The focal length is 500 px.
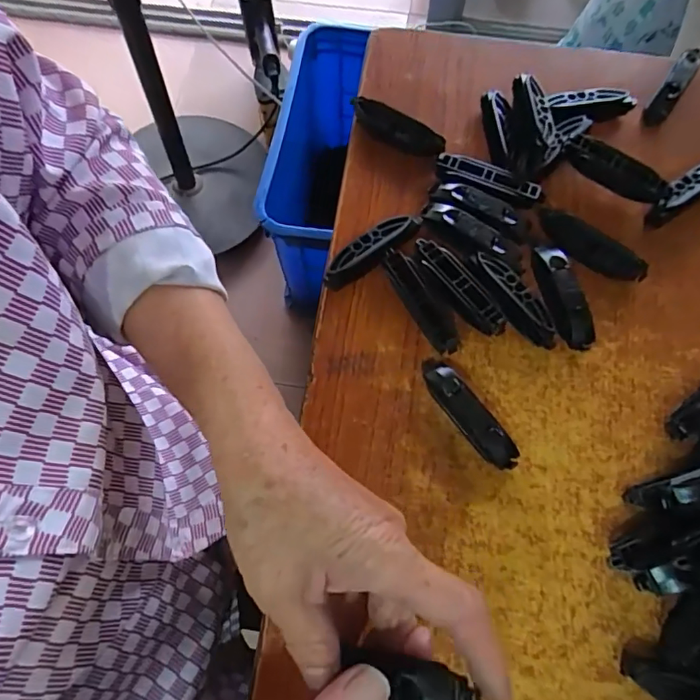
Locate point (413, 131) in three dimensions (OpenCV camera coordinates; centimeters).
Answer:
(4.7, -16.2, 37.2)

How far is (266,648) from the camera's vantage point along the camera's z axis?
0.920 feet

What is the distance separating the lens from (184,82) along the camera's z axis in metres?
1.26

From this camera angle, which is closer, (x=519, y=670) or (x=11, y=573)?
(x=11, y=573)

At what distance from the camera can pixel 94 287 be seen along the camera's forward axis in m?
0.26

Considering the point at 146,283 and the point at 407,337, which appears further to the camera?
the point at 407,337

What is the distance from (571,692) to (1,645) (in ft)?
0.91

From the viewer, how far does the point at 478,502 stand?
1.007ft

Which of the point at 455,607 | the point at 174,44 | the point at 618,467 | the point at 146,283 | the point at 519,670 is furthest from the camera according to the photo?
the point at 174,44

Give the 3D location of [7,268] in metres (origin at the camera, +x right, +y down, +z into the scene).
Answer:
(-0.130, -0.031, 0.193)

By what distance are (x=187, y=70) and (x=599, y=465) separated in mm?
1309

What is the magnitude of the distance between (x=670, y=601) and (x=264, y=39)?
3.385 feet

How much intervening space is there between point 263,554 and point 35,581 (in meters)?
0.10

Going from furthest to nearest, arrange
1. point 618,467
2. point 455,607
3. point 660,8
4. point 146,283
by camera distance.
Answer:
1. point 660,8
2. point 618,467
3. point 146,283
4. point 455,607

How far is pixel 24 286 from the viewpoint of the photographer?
7.86 inches

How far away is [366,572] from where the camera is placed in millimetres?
203

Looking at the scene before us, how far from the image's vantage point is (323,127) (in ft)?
3.25

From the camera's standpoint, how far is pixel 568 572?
0.29m

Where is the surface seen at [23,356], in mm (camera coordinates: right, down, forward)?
(-134, 3, 208)

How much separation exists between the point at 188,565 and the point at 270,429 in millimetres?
184

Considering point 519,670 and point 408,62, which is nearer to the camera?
point 519,670

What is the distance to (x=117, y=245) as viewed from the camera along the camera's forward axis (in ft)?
0.84

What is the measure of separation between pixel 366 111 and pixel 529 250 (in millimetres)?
163
